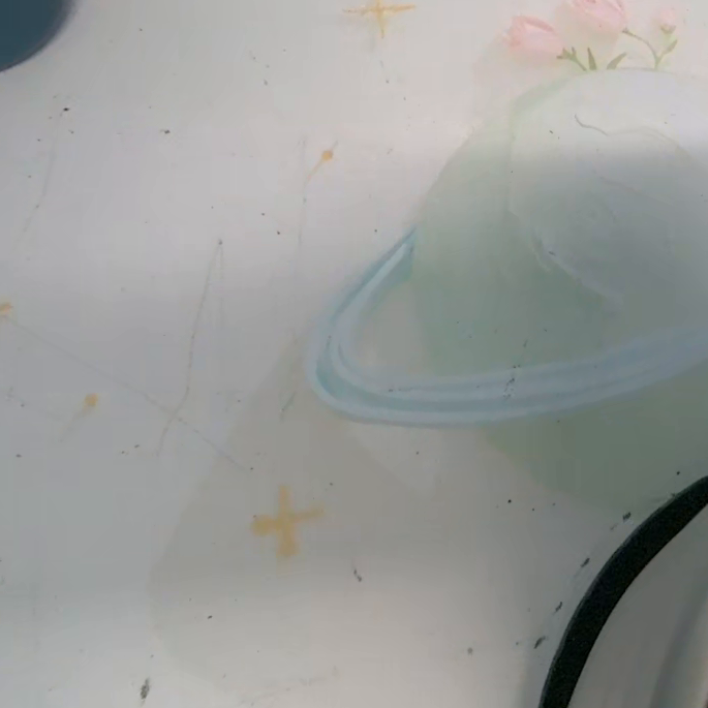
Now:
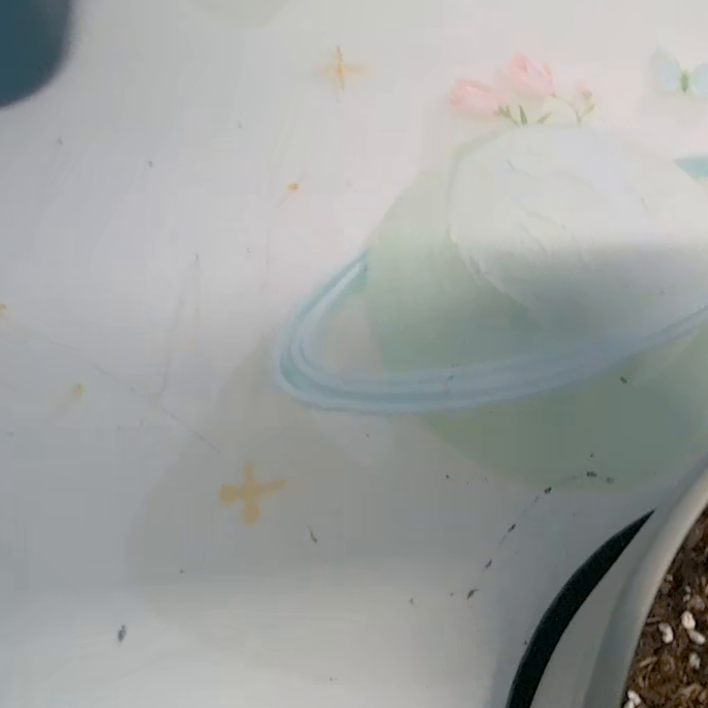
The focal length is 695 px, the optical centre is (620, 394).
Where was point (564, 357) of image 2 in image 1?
[645, 353]
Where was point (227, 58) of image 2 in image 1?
[250, 2]
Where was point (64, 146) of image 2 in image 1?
[70, 113]
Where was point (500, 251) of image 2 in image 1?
[567, 225]
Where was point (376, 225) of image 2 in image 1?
[423, 198]
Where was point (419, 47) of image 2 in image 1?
out of view
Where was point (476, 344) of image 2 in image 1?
[542, 339]
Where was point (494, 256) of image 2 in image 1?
[560, 232]
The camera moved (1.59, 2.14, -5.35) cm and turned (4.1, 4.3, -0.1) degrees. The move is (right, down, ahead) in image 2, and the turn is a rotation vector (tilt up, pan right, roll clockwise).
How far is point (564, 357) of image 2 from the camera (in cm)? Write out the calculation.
Match in image 1: (645, 353)
Lens distortion: small
With the camera's turn undone = (645, 353) rotated by (-4.1, -4.3, 0.1) degrees = (593, 403)
Disparity in y = 403 − 357 = 46 px
Pixels from centre = 403 − 394 = 9 px
Depth = (focal length × move down − pixels from centre × move ahead) ÷ disparity = (695 × 2.14 − 9 × (-5.35)) ÷ 46 = (1487.3 − (-48.15)) ÷ 46 = 1535.45 ÷ 46 = 33.4 cm
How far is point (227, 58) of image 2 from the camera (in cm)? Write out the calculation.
Match in image 1: (250, 2)
Lens distortion: small, but non-square pixels can throw off triangulation
Depth by eye ≈ 36.4 cm
